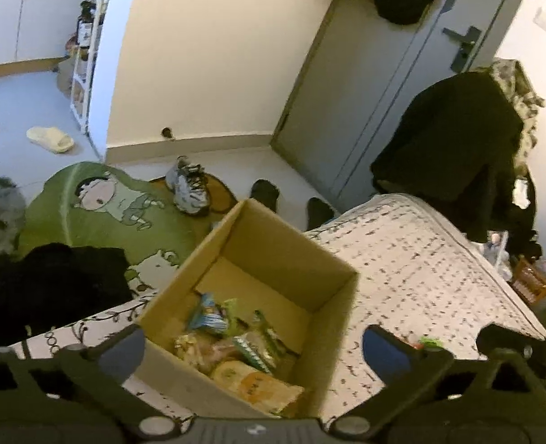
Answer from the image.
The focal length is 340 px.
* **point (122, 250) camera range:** 88.5cm
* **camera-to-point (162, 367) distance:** 21.3cm
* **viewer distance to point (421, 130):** 76.7cm
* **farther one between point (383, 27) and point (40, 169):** point (383, 27)
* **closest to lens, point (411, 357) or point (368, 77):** point (411, 357)
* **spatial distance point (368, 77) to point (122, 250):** 117.0cm
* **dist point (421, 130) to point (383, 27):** 73.3cm
